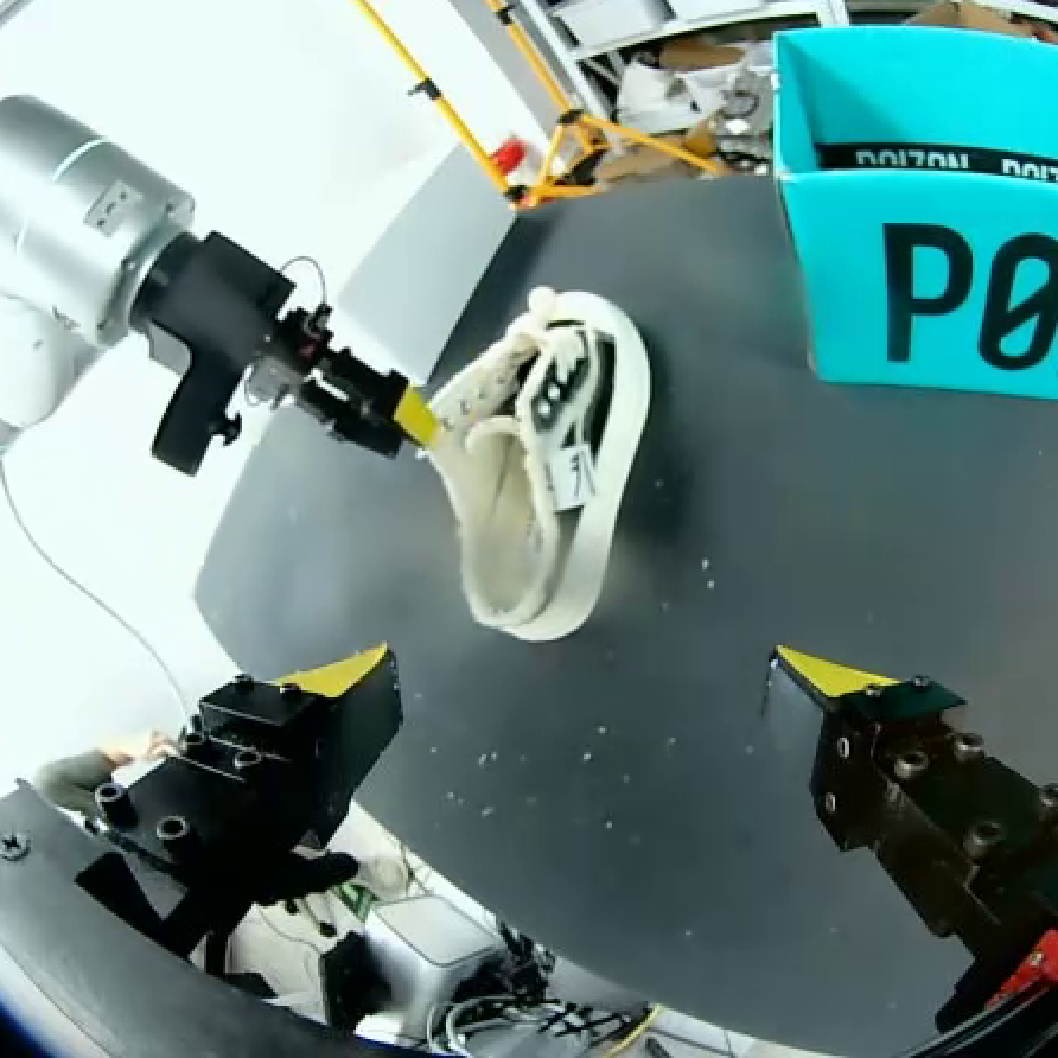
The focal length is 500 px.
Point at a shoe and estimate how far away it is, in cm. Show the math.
Pixel: (539, 454)
Edge pixels: (435, 436), (623, 483)
Size in the image = sqrt((623 - 435)**2 + (483 - 436)**2) = 194 px
True size ~ 12.1 cm
Depth = focal length * true size / size in the image = 500 * 12.1 / 194 = 31.2 cm
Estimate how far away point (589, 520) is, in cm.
28.1
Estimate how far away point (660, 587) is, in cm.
29.1
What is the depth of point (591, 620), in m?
0.300
